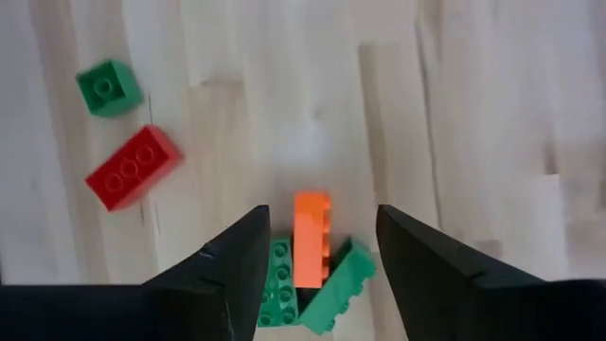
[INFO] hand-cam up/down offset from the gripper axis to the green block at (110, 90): 30 millimetres up
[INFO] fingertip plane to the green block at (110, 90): 131 millimetres
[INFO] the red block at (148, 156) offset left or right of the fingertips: 121 millimetres to the left
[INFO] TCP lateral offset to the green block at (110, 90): 149 millimetres to the left
